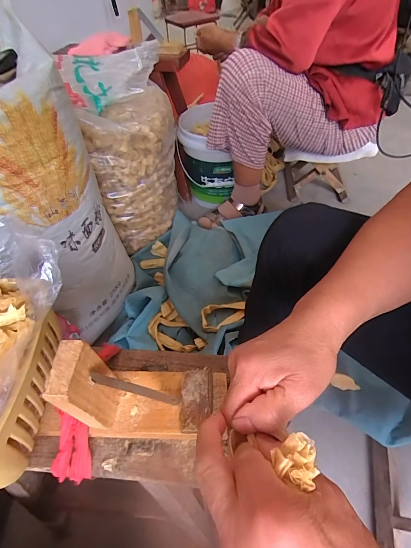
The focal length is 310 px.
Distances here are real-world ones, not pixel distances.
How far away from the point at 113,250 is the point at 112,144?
238 mm

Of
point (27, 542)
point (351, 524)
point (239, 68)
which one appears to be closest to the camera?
point (351, 524)

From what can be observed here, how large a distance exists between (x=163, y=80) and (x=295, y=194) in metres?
0.56

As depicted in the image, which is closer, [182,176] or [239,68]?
[239,68]

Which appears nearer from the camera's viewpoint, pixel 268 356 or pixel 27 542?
pixel 268 356

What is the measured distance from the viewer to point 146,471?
0.944 ft

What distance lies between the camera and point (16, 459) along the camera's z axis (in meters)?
0.25

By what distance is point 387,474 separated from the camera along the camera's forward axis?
548mm

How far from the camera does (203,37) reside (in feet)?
2.70

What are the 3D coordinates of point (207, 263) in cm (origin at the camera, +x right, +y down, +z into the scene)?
(0.4, -2.8, 80.3)

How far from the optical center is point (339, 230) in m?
0.35

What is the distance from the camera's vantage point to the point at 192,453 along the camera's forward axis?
0.962 ft

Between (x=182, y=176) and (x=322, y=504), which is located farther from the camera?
(x=182, y=176)

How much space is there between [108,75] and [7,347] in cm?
67.3

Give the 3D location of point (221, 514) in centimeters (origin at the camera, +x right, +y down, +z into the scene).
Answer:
(0.8, 12.7, 16.5)

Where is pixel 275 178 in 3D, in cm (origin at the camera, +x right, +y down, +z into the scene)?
(26.0, -35.6, 116.9)

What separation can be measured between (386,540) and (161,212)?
2.709 feet

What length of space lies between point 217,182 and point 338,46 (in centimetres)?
45.2

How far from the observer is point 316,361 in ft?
0.75

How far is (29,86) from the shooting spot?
416mm

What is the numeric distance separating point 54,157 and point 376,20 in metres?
0.77

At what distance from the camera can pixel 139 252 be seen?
88.0cm

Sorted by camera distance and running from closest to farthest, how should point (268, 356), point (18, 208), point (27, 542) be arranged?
point (268, 356) < point (18, 208) < point (27, 542)
